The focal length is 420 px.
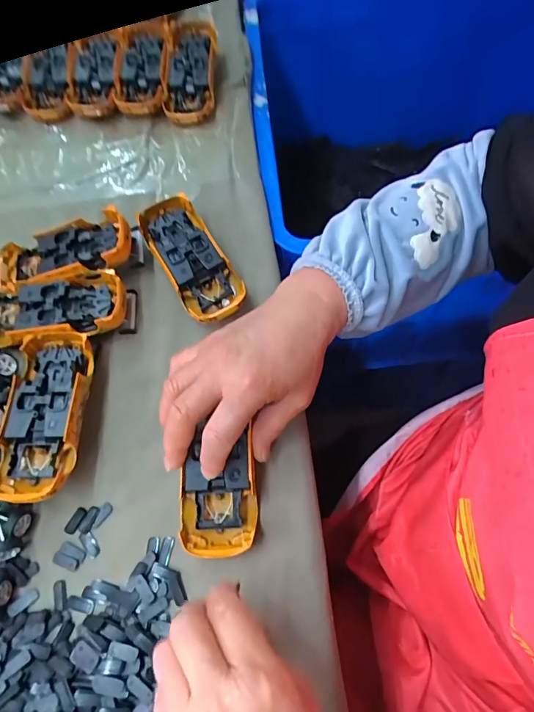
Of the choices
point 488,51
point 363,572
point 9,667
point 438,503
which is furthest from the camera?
point 488,51

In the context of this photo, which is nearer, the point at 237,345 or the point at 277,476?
the point at 237,345

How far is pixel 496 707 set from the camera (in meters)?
0.326

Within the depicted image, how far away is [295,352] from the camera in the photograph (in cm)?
27.3

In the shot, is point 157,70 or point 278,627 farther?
point 157,70

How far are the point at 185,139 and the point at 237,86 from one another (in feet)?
0.321

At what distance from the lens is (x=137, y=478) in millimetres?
313

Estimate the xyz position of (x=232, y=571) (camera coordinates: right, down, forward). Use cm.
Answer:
(-2.4, 14.9, 28.8)

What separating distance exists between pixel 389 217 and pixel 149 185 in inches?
10.30

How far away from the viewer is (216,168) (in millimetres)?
445

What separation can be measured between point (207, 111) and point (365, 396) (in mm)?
735

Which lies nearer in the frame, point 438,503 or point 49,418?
point 49,418

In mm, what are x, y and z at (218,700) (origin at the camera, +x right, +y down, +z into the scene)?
(-22, 156, 189)

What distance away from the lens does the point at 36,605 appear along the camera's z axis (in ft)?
0.933

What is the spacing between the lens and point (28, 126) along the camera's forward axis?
18.77 inches

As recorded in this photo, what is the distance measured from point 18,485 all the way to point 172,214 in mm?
257

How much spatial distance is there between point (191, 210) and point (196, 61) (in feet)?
0.711

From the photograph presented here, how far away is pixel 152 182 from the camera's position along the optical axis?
17.35 inches

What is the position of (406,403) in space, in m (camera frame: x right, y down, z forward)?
(0.333, 0.113, 0.993)

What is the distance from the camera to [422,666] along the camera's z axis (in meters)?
0.381

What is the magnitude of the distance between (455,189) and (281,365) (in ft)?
0.666

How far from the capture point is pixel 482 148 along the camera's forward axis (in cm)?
32.8

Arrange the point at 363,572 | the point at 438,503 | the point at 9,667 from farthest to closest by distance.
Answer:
1. the point at 363,572
2. the point at 438,503
3. the point at 9,667
